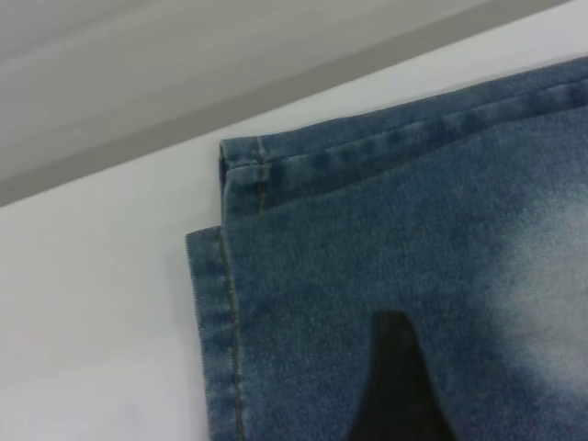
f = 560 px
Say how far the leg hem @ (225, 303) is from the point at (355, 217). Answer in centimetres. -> 7.2 centimeters.
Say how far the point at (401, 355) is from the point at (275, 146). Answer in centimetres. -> 19.2 centimeters.
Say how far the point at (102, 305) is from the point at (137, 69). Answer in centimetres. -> 13.0 centimeters.
